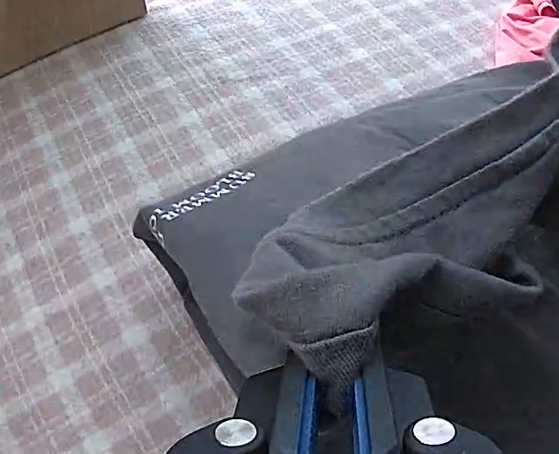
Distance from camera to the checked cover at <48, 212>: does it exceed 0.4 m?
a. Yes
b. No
b
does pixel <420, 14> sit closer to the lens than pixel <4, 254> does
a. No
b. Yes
a
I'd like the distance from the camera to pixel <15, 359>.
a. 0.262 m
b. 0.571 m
a
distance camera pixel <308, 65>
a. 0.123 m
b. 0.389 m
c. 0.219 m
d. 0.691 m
b
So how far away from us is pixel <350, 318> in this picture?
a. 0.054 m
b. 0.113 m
b
